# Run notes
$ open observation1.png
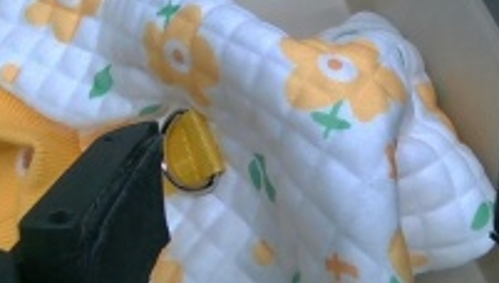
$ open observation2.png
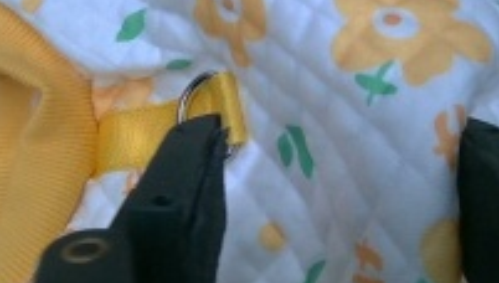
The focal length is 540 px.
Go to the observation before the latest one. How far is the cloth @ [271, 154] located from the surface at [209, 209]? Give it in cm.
3.6 cm.
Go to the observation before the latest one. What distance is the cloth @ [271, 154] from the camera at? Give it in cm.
12.8 cm.
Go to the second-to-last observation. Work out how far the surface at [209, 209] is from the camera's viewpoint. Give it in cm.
15.6 cm.
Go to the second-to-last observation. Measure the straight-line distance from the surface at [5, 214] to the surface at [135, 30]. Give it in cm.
8.1 cm.
